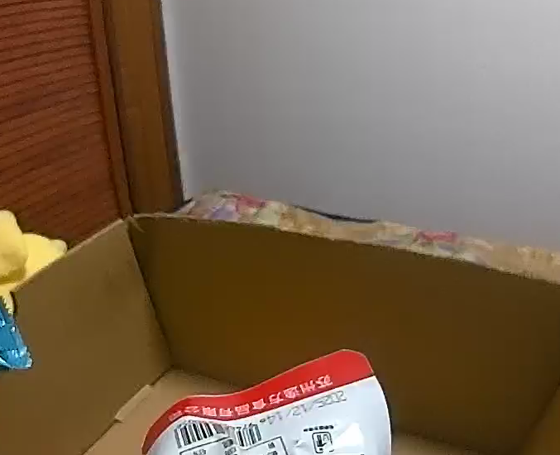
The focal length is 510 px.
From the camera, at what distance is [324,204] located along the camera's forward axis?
2.190 meters

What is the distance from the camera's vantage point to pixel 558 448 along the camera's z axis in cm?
19.8

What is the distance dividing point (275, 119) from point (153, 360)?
6.079 feet

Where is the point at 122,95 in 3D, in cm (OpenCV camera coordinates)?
(-38.7, -35.0, 122.7)

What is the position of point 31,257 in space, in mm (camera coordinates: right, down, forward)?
(-371, 30, 700)

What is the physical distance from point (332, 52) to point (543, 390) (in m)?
1.846

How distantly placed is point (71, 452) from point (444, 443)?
0.792 ft

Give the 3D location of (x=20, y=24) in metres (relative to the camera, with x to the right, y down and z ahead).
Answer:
(-0.532, -0.467, 0.930)

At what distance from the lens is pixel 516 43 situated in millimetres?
1610

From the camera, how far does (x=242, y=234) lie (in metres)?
0.306

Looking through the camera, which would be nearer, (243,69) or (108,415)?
(108,415)

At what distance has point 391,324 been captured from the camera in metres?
0.276

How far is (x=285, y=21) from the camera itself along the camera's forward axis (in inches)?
76.18

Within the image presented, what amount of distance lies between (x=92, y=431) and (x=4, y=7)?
95.2 cm

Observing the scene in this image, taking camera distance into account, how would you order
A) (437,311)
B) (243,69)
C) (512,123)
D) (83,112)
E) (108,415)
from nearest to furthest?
(437,311) < (108,415) < (83,112) < (512,123) < (243,69)

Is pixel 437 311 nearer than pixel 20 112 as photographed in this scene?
Yes

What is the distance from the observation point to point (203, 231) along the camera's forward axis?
0.318m

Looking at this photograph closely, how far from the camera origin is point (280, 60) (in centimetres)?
201.3

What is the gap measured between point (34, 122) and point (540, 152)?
1.640 metres

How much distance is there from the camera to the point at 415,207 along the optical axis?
2018 millimetres

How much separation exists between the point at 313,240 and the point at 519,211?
1.800 m

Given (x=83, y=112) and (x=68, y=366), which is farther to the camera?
(x=83, y=112)

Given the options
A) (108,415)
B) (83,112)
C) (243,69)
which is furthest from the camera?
(243,69)
